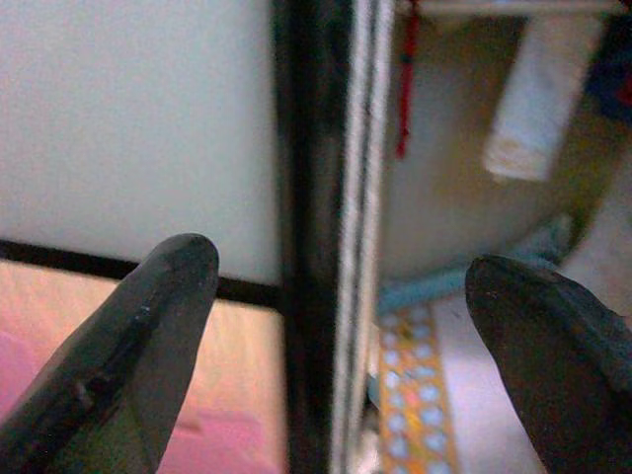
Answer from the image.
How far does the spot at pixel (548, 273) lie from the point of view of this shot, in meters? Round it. 0.08 m
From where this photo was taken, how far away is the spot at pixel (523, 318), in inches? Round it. 3 in
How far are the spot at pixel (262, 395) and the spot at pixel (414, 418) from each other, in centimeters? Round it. 39 cm
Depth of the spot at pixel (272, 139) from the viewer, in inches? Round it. 9 in
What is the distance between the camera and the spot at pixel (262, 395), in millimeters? 352 mm
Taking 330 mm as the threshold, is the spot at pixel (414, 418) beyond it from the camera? Yes
